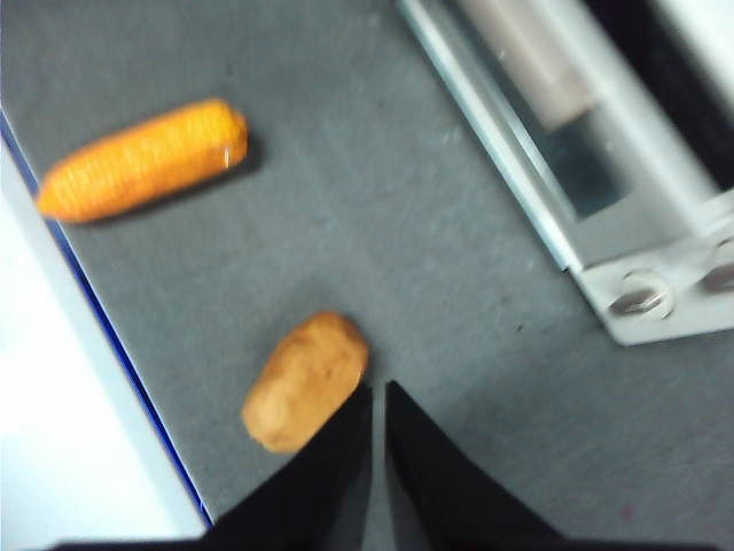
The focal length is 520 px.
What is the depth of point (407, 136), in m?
0.42
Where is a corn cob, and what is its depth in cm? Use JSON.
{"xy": [143, 158], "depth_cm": 32.5}
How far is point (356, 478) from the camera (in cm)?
9.1
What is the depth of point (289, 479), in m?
0.08
